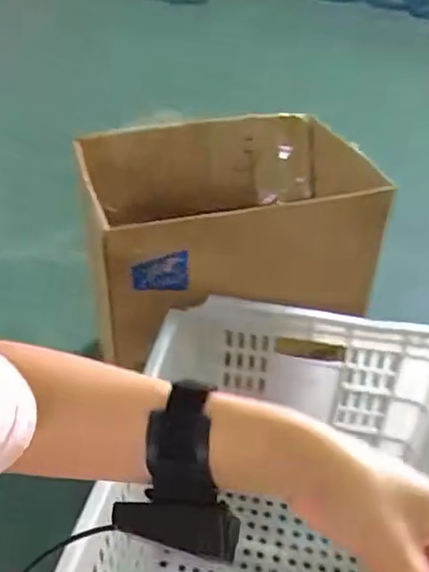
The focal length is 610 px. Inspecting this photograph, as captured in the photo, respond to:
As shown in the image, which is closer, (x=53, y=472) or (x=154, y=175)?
(x=53, y=472)

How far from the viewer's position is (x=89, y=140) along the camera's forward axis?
93.0cm

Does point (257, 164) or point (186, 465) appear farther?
point (257, 164)

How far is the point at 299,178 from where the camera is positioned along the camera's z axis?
1008 mm

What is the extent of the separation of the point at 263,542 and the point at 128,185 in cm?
57.4

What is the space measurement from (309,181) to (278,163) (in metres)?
0.062

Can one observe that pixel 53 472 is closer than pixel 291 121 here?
Yes

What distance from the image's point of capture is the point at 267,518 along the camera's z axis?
0.818 meters

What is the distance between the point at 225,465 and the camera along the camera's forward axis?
1.101 ft

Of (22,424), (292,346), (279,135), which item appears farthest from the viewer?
(279,135)

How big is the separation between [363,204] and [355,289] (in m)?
0.189

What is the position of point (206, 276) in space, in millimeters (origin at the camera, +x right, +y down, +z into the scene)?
(-13, -14, 1044)

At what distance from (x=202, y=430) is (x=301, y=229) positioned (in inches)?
26.53

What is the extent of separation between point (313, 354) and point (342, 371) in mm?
44

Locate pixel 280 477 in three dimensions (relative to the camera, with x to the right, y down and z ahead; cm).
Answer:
(3.7, 10.6, 32.8)

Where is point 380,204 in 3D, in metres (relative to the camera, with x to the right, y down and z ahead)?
(0.233, -0.111, 0.891)

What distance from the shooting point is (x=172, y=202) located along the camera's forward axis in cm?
99.9

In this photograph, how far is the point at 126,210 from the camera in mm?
1005

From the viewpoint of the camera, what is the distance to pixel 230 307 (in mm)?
775

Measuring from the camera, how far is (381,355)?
0.762 m

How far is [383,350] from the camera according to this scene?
75.7cm

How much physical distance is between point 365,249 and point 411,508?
69.6 cm

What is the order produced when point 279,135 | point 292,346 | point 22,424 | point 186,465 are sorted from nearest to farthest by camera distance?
point 22,424 < point 186,465 < point 292,346 < point 279,135
